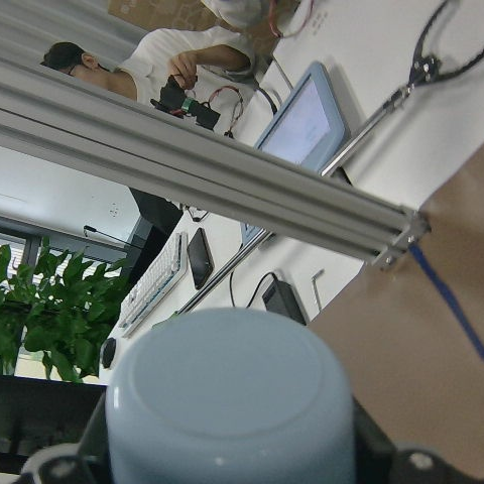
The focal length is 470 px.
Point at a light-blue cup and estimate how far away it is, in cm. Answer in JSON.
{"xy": [225, 395], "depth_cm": 11.1}
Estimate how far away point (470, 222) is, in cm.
42.7
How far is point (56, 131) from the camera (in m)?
0.346
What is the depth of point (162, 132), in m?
0.360
